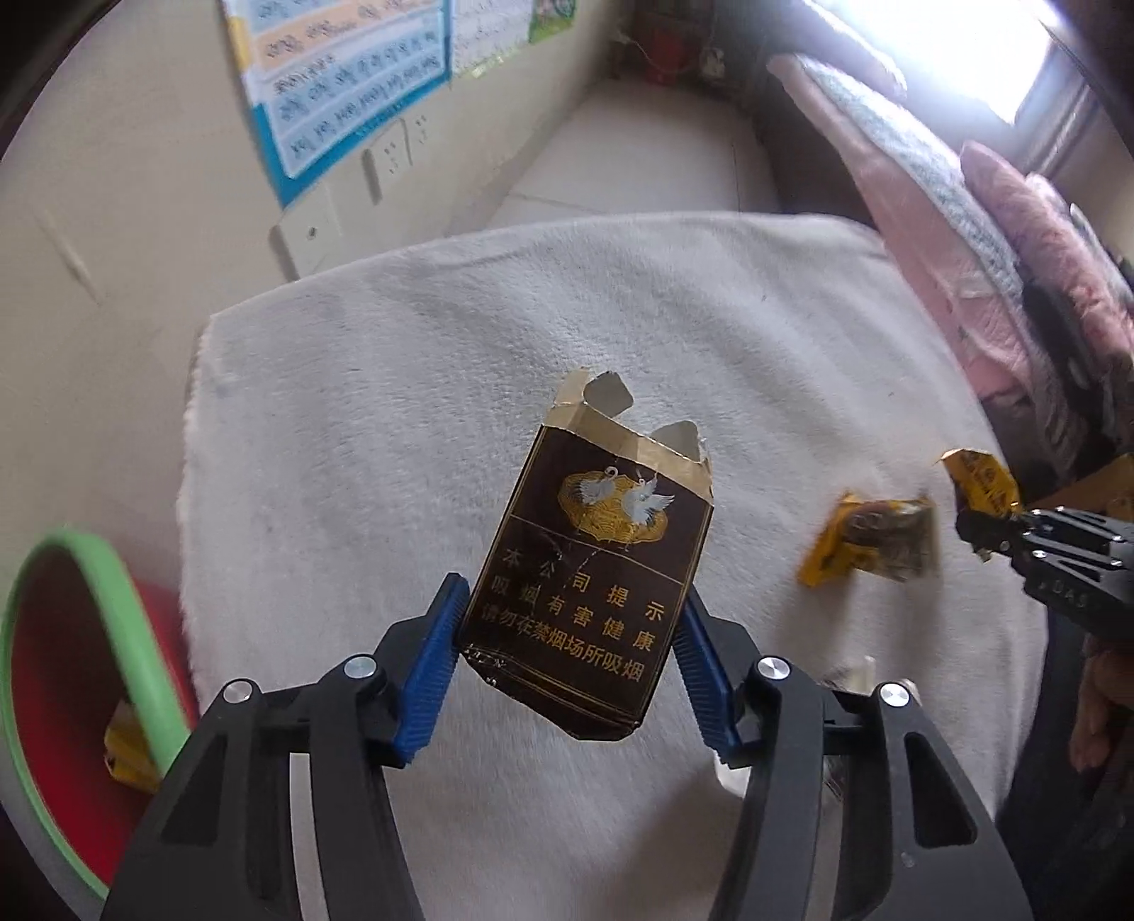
Measured point to point, the dark red packet near [585, 580] and the white towel near [368, 407] are 13.2 centimeters apart.
To fit around the dark red packet near [585, 580], the fingers should spread 5.0 centimeters.
Of the pair the white towel near [368, 407] and the dark red packet near [585, 580], the one farther out is the white towel.
